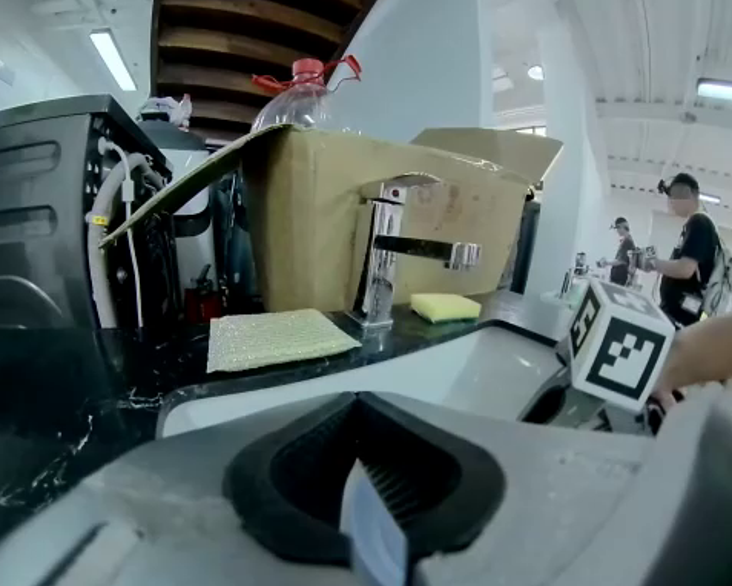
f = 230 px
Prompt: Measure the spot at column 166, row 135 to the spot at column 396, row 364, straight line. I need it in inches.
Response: 47.6 inches

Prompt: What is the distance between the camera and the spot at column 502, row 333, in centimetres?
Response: 35.1 centimetres

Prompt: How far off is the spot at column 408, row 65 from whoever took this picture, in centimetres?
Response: 85.7 centimetres

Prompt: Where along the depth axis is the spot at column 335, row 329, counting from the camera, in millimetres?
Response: 231 millimetres

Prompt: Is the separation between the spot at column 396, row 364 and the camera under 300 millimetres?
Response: Yes

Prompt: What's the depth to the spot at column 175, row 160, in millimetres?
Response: 700 millimetres

